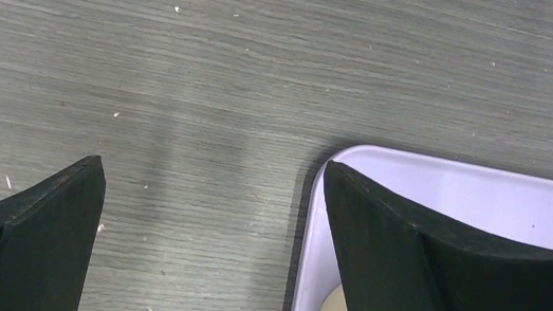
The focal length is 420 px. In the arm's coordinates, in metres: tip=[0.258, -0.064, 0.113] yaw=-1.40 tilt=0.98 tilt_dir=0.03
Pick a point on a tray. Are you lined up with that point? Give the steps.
Tray: pixel (511, 205)
Going straight down, the gripper lands at: (180, 162)
Gap right in the picture ~ 0.229 m
Gap up in the picture ~ -0.029 m
Picture right, in the arm's axes = (cos(yaw), sin(yaw)) = (cos(-1.40), sin(-1.40)) = (0.170, -0.985)
Picture up, in the arm's axes = (-sin(yaw), cos(yaw)) = (0.985, 0.170)
Move = gap right * picture right + gap up * picture up = 0.229 * (0.170, -0.985) + (-0.029) * (0.985, 0.170) = (0.010, -0.230) m
Target = tip + move = (0.258, -0.064) + (0.010, -0.230) = (0.268, -0.294) m
Distance to move = sqrt(0.010**2 + (-0.230)**2) = 0.230 m
Lined up (within 0.02 m)? 0.230 >= 0.02, so no
